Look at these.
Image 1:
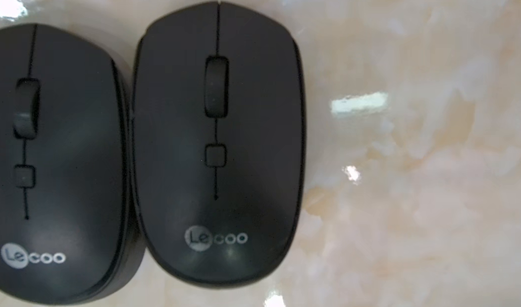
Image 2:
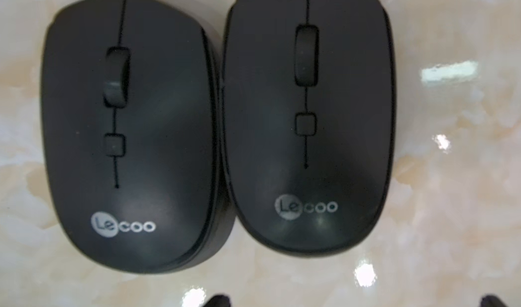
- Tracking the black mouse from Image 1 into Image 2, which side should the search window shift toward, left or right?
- Right
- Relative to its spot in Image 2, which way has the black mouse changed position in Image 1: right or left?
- Left
